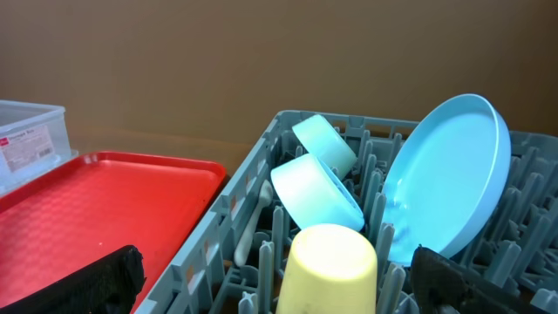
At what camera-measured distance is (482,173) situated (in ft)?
0.81

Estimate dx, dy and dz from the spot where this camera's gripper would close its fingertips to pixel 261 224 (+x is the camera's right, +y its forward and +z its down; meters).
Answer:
(-0.019, 0.289, 0.058)

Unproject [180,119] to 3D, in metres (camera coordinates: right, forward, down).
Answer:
(-0.228, 0.678, -0.087)

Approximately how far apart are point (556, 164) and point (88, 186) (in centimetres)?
76.5

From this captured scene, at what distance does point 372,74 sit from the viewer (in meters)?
0.55

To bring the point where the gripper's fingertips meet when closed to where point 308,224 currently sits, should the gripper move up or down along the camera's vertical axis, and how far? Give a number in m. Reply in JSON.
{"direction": "down", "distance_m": 0.029}

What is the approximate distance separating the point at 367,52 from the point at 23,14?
0.79 metres

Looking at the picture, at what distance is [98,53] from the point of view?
0.66 meters

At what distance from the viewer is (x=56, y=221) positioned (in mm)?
391

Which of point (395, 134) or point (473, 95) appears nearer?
point (473, 95)

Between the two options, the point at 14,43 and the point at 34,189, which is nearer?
the point at 34,189

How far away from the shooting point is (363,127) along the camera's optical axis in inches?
21.53

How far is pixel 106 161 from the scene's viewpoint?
0.55 meters

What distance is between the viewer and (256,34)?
56.2 cm

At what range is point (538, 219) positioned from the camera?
342mm

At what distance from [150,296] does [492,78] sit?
24.42 inches

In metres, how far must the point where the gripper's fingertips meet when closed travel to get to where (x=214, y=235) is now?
0.18

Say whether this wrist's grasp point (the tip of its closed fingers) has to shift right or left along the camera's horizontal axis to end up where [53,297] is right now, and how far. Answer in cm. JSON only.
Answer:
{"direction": "left", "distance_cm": 4.7}

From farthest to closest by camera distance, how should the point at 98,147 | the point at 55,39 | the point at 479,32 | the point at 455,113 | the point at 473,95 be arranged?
the point at 55,39
the point at 98,147
the point at 479,32
the point at 455,113
the point at 473,95

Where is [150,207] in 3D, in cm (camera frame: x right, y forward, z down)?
(-19.0, 42.6, 7.7)

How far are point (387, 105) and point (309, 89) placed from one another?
0.519 ft

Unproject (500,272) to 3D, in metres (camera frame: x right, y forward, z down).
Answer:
(0.207, 0.259, 0.107)

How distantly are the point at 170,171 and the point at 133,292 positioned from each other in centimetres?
46.3

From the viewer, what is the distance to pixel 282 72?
582 mm

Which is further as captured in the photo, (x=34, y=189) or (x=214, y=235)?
(x=34, y=189)

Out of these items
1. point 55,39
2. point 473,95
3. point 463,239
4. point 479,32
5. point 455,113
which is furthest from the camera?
point 55,39

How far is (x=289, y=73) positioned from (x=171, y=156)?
299mm
